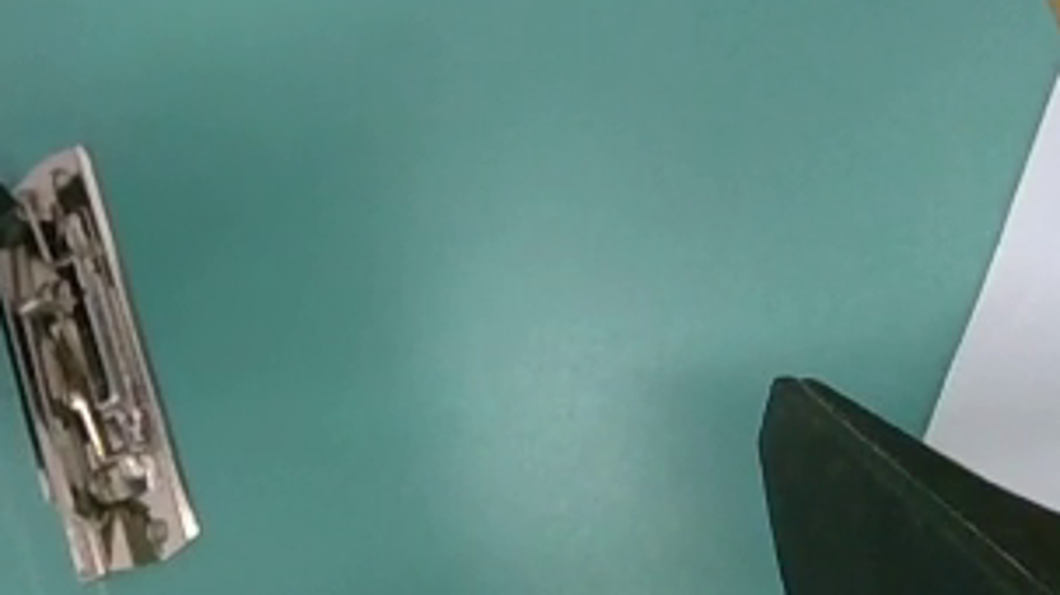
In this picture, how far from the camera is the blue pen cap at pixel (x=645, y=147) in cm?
can't see any blue pen cap
